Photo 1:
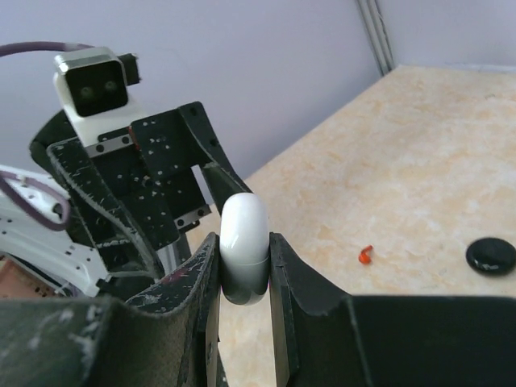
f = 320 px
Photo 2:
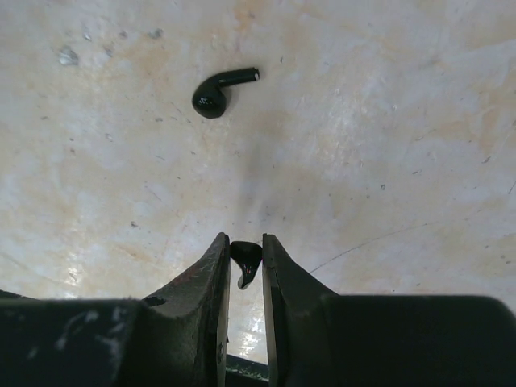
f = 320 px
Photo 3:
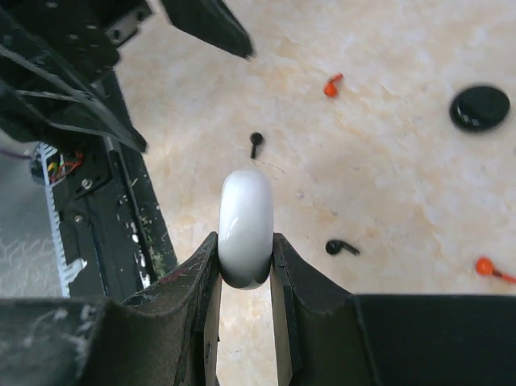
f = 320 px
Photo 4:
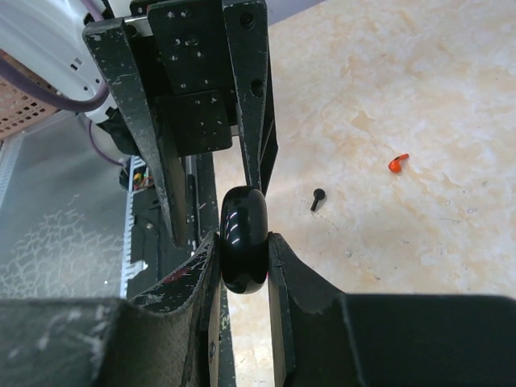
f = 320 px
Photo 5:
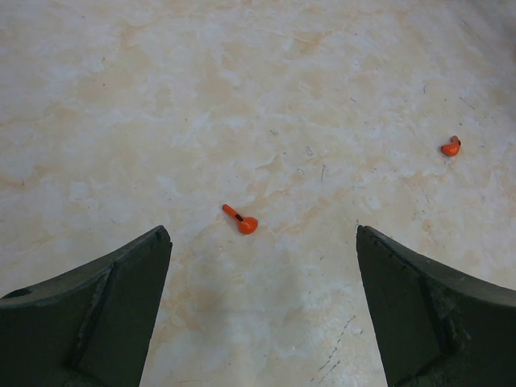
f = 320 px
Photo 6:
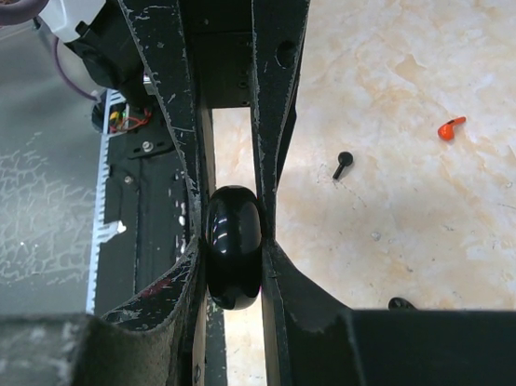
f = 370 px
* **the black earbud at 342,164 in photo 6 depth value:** 388 mm.
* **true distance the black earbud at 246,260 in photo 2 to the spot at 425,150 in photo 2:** 102 mm.
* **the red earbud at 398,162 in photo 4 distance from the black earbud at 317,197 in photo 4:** 112 mm.
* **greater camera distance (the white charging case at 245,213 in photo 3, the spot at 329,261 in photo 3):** The spot at 329,261 in photo 3.
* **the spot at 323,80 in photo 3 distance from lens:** 379 mm.
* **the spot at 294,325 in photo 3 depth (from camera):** 69 mm.
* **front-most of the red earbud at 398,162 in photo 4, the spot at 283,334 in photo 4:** The spot at 283,334 in photo 4.
